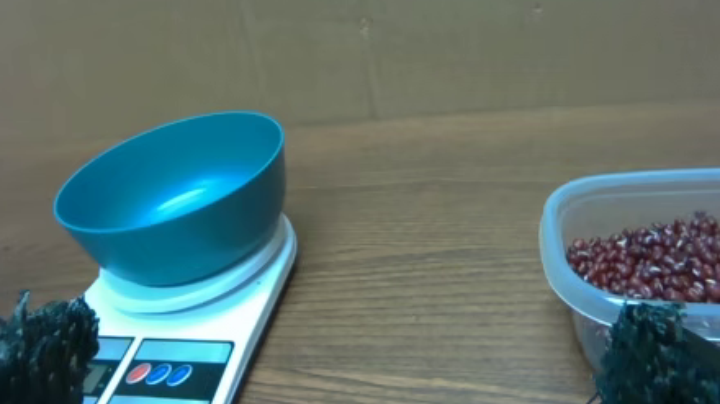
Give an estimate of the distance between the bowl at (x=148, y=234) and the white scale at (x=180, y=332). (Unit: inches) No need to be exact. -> 3
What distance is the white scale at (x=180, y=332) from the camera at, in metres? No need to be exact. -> 0.35
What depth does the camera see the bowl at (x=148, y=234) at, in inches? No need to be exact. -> 13
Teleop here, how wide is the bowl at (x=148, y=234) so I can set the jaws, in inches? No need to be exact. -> 6
